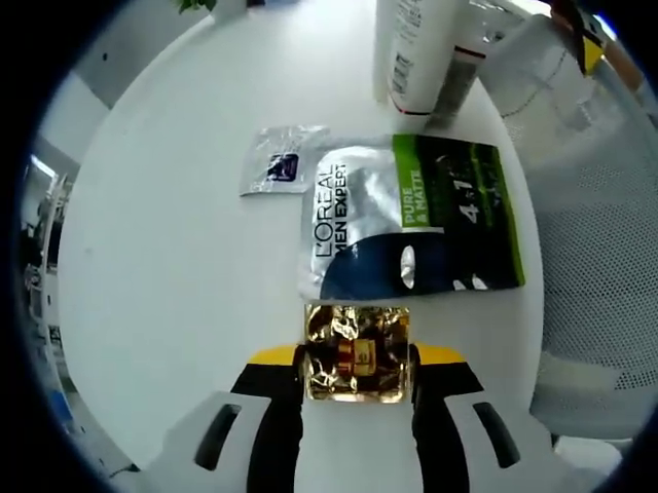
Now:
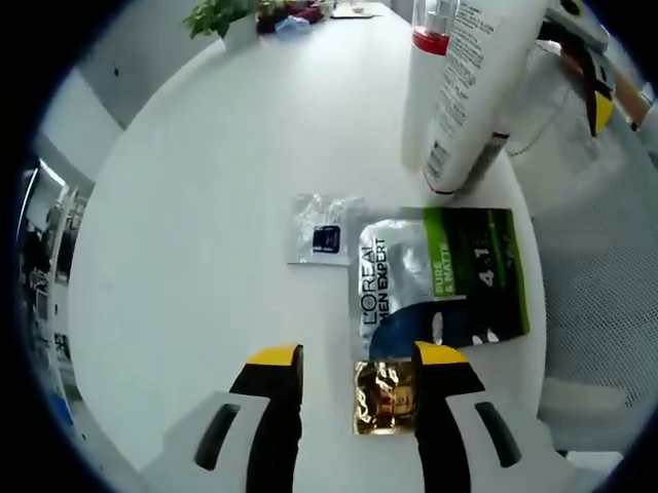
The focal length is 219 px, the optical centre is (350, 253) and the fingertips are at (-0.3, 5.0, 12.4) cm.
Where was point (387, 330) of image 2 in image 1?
[343, 264]
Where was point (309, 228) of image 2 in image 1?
[267, 158]
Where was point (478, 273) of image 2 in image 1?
[458, 206]
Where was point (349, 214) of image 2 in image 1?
[309, 142]
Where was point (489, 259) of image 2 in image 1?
[472, 193]
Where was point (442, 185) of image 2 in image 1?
[410, 104]
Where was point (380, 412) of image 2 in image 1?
[338, 371]
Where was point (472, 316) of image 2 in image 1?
[452, 256]
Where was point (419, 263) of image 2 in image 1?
[385, 189]
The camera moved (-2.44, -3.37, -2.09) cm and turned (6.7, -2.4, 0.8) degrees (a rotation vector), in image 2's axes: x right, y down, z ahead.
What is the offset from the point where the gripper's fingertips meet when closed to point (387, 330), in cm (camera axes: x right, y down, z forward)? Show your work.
Same point in image 1: (343, 264)
Lens distortion: too large to triangulate
Depth ≈ 14.9 cm
Right of the camera ≈ 2.7 cm
Down from the camera ≈ 5.5 cm
Offset = (right, down, depth) - fingertips = (2.7, 5.5, 14.9) - (-0.3, 5.0, 12.4) = (3.0, 0.5, 2.5) cm
Between the fingers? no
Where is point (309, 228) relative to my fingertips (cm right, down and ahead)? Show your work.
Same point in image 1: (267, 158)
Lens distortion: too large to triangulate
Depth ≈ 17.9 cm
Right of the camera = (x - centre x) · depth / focal length = (309 - 350) · 17.9 / 219 = -3.4 cm
Down from the camera = (y - centre y) · depth / focal length = (228 - 253) · 17.9 / 219 = -2.0 cm
Offset = (right, down, depth) - fingertips = (-3.4, -2.0, 17.9) - (-0.3, 5.0, 12.4) = (-3.1, -7.0, 5.5) cm
Between the fingers? no
